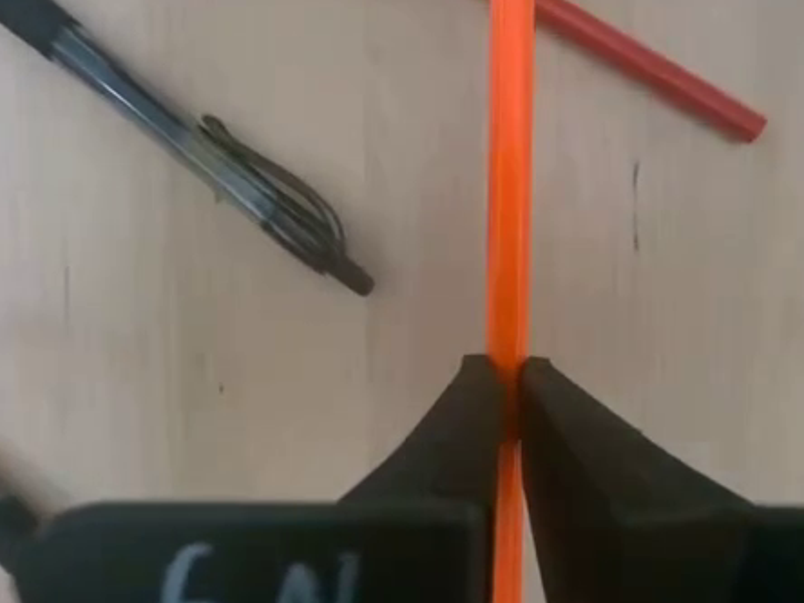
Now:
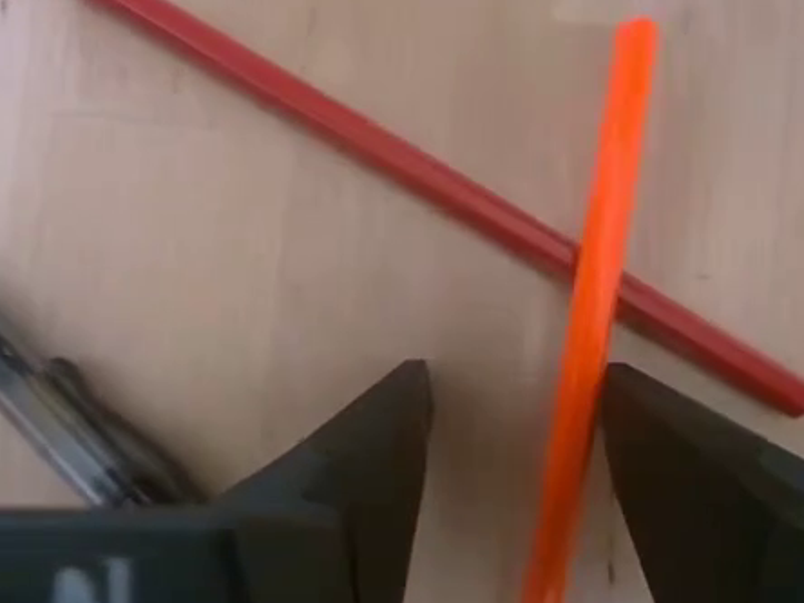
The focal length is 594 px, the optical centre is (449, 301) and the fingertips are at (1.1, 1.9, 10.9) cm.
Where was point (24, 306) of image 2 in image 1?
[168, 78]
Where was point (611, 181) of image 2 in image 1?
out of view
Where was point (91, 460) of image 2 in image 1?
[250, 186]
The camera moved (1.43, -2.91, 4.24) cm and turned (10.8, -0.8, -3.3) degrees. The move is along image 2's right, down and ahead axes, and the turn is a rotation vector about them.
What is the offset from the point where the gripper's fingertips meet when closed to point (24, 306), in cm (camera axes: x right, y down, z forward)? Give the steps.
In image 1: (168, 78)
Lens distortion: small
With the camera's turn undone = (168, 78) rotated by (-10.8, 0.8, 3.3) degrees = (202, 185)
Shift in x = 202 - 24 = 178 px
Pixels from centre = 202 - 449 = -247 px
Depth = (focal length * move right - pixels from centre * move ahead) / shift = (594 * 1.43 - (-247) * 4.24) / 178 = (849.42 - (-1047.28)) / 178 = 1896.7 / 178 = 10.7 cm
Right of the camera = (x - centre x) * depth / focal length = (24 - 449) * 10.7 / 594 = -7.7 cm
Down from the camera = (y - centre y) * depth / focal length = (306 - 301) * 10.7 / 594 = 0.1 cm
Offset = (right, down, depth) - fingertips = (-7.7, 0.1, 10.7) - (1.1, 1.9, 10.9) = (-8.8, -1.8, -0.2) cm
Would closing now pinch that exact spot? no
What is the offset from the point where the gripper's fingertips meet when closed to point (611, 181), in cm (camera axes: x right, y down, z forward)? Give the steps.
In image 1: out of view, so can't triangulate
Depth by eye ~ 10.2 cm
Right of the camera = (x - centre x) * depth / focal length = (611 - 449) * 10.2 / 594 = 2.8 cm
Down from the camera = (y - centre y) * depth / focal length = (181 - 301) * 10.2 / 594 = -2.1 cm
Offset = (right, down, depth) - fingertips = (2.8, -2.1, 10.2) - (1.1, 1.9, 10.9) = (1.7, -4.0, -0.7) cm
Would closing now pinch that exact spot? no
